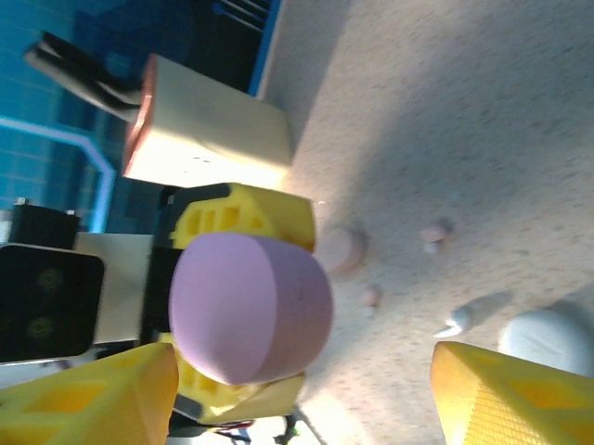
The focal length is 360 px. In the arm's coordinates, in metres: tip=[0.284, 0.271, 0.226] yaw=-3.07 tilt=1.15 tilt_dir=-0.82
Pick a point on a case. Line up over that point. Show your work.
Case: pixel (251, 306)
Going straight down, the gripper lands at: (303, 361)
Gap right in the picture ≈ -0.003 m
Gap up in the picture ≈ 0.013 m
Picture right, in the arm's axes = (cos(yaw), sin(yaw)) = (cos(-3.07), sin(-3.07)) = (-0.997, -0.072)
Picture up, in the arm's axes = (-sin(yaw), cos(yaw)) = (0.072, -0.997)
Move = gap right × picture right + gap up × picture up = -0.003 × (-0.997, -0.072) + 0.013 × (0.072, -0.997) = (0.004, -0.013) m
New position = tip + move = (0.284, 0.271) + (0.004, -0.013) = (0.288, 0.258) m
Distance to move = √(0.004² + (-0.013)²) = 0.014 m
Lined up to begin with (within 0.02 m)? 0.014 < 0.02, so yes
